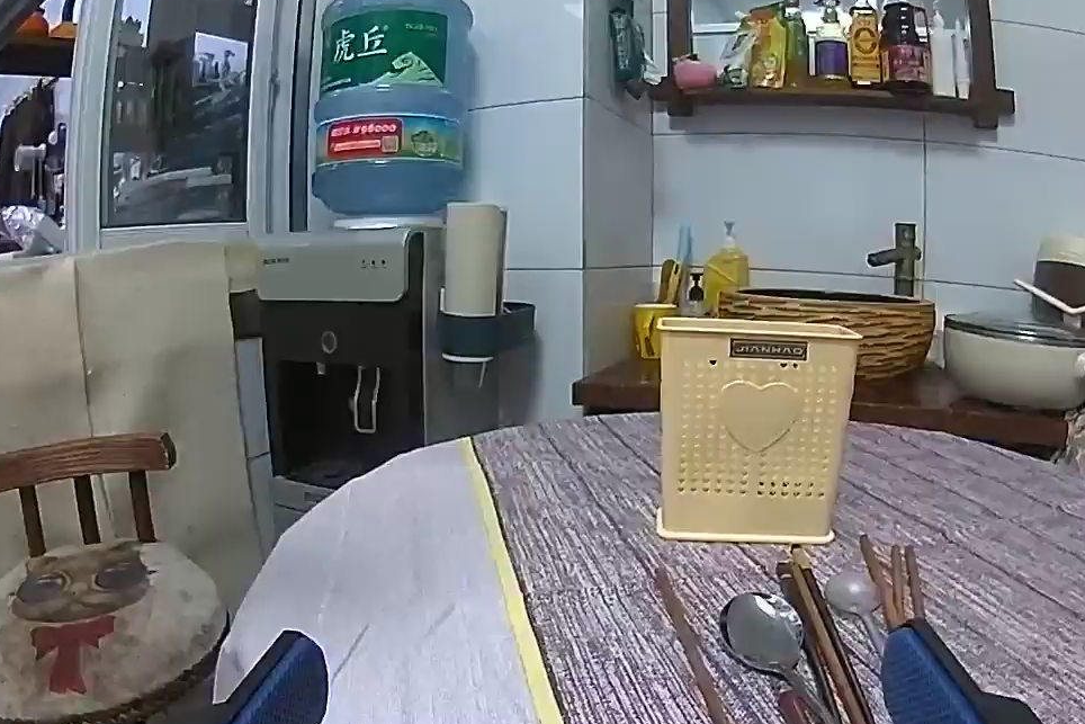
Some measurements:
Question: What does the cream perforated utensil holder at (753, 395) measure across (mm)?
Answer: Roughly 130 millimeters

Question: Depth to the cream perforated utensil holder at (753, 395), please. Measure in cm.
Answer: Roughly 46.2 centimeters

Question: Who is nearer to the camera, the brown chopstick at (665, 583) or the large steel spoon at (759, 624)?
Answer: The large steel spoon

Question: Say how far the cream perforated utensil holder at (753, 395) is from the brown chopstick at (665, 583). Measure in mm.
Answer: Roughly 140 millimeters

